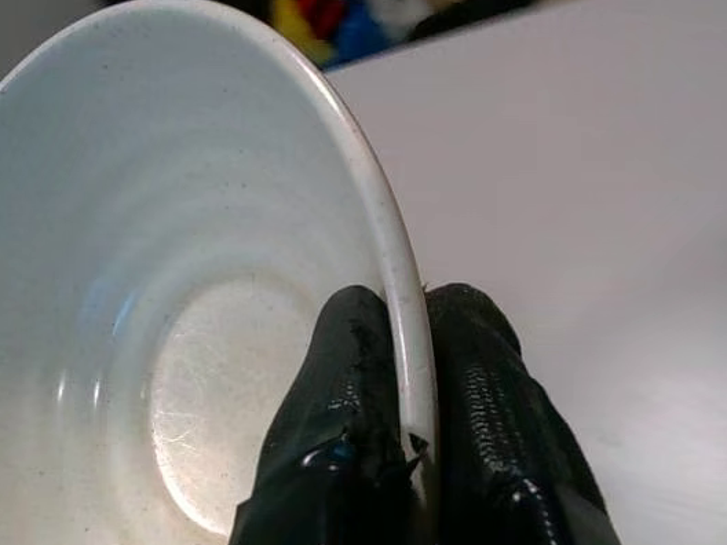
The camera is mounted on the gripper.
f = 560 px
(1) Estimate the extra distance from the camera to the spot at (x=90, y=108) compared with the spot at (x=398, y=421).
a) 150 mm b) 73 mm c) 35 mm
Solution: b)
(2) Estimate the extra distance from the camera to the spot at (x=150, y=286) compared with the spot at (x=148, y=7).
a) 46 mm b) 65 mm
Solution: a)
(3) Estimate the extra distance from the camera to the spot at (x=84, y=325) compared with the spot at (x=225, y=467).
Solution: 23 mm.
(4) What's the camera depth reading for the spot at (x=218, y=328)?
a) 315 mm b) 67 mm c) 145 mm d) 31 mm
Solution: c)
